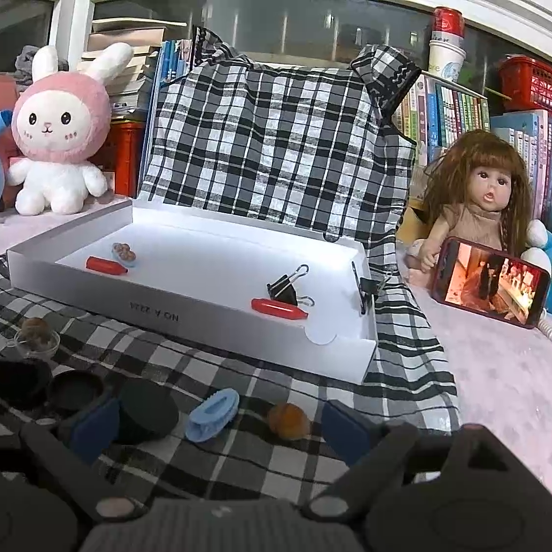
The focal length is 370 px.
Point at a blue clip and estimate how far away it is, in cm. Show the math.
Position in the image: (212, 416)
Opposite edges: (202, 403), (223, 428)
Apparent size = √((223 - 202)² + (428 - 403)²) = 33 px
Actual size ≈ 1.7 cm
Depth = focal length × actual size / apparent size = 370 × 1.7 / 33 = 19.1 cm
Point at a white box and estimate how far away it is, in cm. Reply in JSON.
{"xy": [198, 272], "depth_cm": 35.3}
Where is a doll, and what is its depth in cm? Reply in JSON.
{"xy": [477, 194], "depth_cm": 37.1}
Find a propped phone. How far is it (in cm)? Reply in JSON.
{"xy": [477, 278], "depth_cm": 35.8}
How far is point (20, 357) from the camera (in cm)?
21.8
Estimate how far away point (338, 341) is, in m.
0.220
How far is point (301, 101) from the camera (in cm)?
47.0
